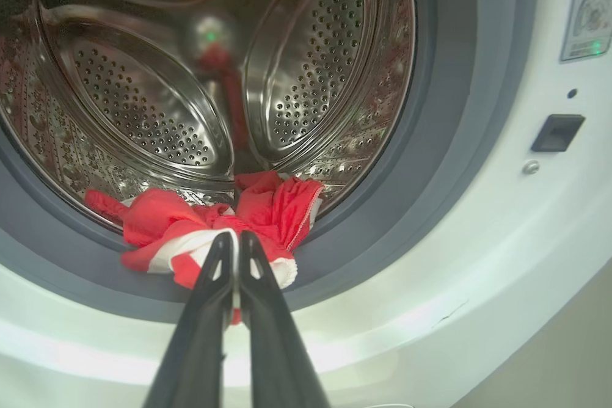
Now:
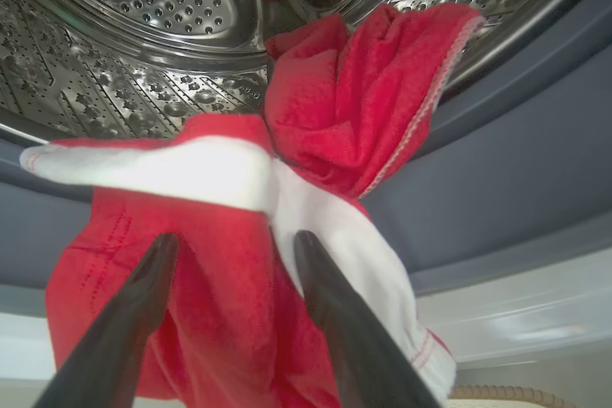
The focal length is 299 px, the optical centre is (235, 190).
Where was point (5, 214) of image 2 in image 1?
[83, 245]
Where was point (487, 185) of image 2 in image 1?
[331, 243]
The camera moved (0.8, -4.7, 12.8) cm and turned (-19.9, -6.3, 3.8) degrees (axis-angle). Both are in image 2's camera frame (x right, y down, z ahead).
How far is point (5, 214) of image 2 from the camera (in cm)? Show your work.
In image 1: (83, 245)
Lens distortion: small
Without the rotation = (83, 245) rotated by (19.9, 6.3, -3.8) degrees = (124, 148)
Disparity in x = 124 − 5 = 119 px
Pixels from centre = 124 − 235 = -111 px
Depth = (focal length × move right − pixels from centre × move ahead) / disparity = (299 × 0.8 − (-111) × 12.8) / 119 = (239.2 − (-1420.8)) / 119 = 1660 / 119 = 13.9 cm
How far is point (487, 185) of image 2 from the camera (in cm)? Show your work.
In image 1: (331, 243)
Lens distortion: too large to triangulate
Depth by eye ≈ 11.8 cm
